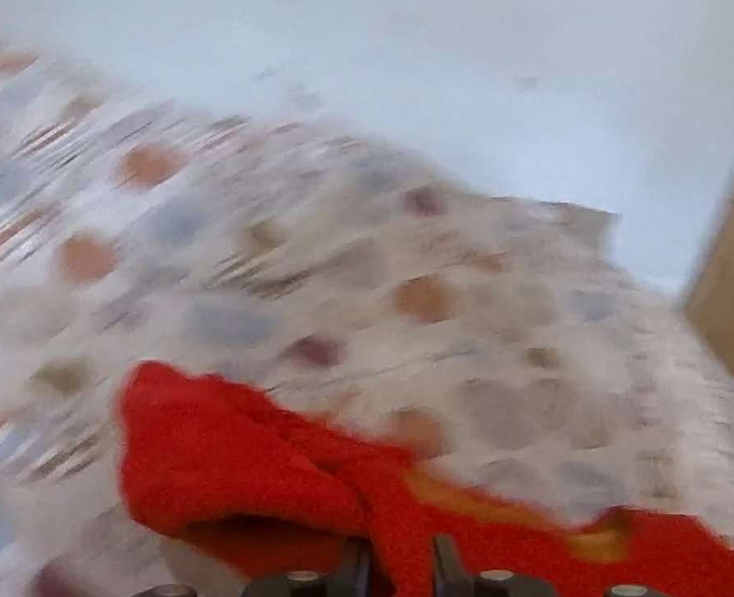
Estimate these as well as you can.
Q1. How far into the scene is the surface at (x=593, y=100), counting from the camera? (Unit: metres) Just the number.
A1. 1.380

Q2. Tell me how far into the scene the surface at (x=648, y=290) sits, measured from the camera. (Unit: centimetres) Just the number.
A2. 78.7

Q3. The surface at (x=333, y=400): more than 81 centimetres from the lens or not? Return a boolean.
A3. false

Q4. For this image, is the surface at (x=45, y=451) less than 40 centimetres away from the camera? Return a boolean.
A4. true

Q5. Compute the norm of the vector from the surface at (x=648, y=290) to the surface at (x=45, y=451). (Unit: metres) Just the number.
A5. 0.756

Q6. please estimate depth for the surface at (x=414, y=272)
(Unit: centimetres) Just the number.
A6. 59.2

